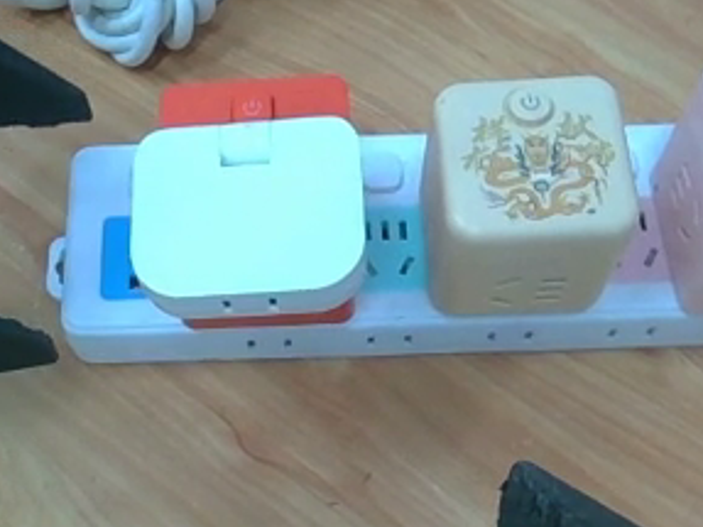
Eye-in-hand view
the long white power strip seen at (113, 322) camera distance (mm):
366
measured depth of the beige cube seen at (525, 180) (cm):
31.0
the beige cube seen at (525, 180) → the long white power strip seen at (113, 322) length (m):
0.144
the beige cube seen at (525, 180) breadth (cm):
6.0
